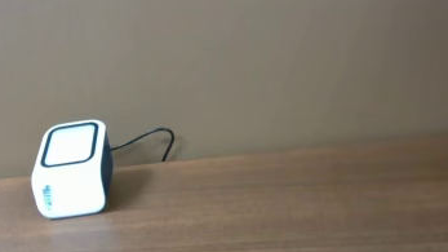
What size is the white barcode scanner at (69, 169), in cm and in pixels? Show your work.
True size ≈ 9.8 cm
Endpoints: (32, 174), (111, 164)
Apparent size = √((111 − 32)² + (174 − 164)²) = 80 px
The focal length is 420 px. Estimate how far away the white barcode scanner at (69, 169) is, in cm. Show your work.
Distance from the camera = focal length × true size ÷ apparent size = 420 × 9.8 ÷ 80 = 51.5 cm
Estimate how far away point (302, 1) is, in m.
0.546
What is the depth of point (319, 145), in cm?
62.7
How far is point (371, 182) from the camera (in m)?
0.501
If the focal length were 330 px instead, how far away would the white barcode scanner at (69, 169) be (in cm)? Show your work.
Distance from the camera = focal length × true size ÷ apparent size = 330 × 9.8 ÷ 80 = 40.4 cm
